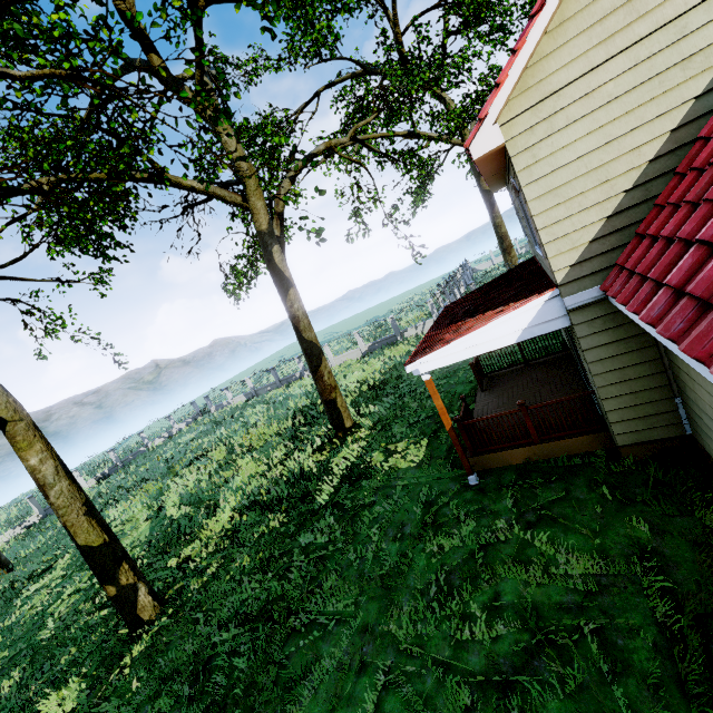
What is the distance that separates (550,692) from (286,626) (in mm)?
4645

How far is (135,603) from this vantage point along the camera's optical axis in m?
8.75

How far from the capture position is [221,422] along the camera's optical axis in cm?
3022

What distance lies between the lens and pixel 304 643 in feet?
20.4

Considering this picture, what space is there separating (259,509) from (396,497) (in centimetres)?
530

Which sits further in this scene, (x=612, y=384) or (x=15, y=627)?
(x=15, y=627)

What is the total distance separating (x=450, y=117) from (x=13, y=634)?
1073 inches

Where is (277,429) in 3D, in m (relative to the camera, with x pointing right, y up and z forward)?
(-4.25, -3.95, 19.28)

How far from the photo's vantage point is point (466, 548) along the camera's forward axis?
21.4 ft

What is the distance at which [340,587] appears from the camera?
23.0 feet

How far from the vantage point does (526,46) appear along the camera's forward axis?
503 cm

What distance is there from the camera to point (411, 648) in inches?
208

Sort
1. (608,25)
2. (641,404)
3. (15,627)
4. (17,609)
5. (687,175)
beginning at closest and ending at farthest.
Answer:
1. (687,175)
2. (608,25)
3. (641,404)
4. (15,627)
5. (17,609)

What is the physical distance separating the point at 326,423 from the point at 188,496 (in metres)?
6.81

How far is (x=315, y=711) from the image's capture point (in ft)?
16.3

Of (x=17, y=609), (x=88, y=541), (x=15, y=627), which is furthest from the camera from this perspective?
(x=17, y=609)

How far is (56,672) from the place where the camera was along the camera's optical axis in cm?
835

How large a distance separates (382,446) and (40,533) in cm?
2459

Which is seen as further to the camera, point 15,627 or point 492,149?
point 15,627

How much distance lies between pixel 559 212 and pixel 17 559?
98.0 ft

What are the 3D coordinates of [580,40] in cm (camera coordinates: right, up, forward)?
(315, 444, 501)

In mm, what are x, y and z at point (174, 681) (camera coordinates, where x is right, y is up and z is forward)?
(-3333, -5942, 6523)

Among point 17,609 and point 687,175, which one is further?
point 17,609
